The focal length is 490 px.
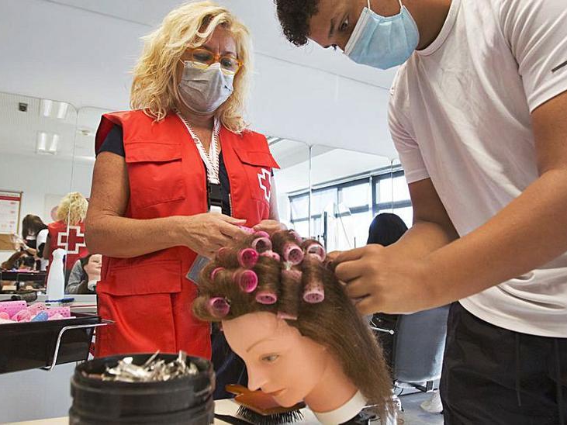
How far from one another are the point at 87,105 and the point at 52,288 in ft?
4.58

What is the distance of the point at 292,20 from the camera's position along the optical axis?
1.00 metres

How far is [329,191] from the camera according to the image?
5018mm

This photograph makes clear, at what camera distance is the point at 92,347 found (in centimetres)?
135

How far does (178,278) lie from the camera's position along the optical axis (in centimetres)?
127

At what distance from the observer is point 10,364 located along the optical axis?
0.92m

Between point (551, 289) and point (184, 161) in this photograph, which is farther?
point (184, 161)

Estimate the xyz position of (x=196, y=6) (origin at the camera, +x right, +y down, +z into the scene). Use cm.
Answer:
(-26, -62, 147)

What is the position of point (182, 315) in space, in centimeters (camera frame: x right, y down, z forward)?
(-26, 26, 126)

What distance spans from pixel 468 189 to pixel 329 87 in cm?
427

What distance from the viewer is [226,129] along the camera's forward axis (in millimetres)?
1571

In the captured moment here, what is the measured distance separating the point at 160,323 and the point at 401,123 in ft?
2.50

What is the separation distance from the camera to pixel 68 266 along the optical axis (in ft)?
11.6

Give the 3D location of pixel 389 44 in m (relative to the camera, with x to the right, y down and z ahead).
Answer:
(0.21, -0.34, 0.98)

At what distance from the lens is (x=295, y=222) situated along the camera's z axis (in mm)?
4880

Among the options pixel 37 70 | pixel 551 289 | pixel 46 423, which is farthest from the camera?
pixel 37 70

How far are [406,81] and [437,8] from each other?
158mm

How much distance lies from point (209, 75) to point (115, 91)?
2.66 m

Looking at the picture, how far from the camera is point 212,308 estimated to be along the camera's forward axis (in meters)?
0.83

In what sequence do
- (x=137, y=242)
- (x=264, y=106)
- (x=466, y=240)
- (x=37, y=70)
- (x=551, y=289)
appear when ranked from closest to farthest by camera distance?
1. (x=466, y=240)
2. (x=551, y=289)
3. (x=137, y=242)
4. (x=37, y=70)
5. (x=264, y=106)

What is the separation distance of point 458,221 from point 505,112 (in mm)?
239

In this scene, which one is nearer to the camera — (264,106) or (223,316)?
(223,316)
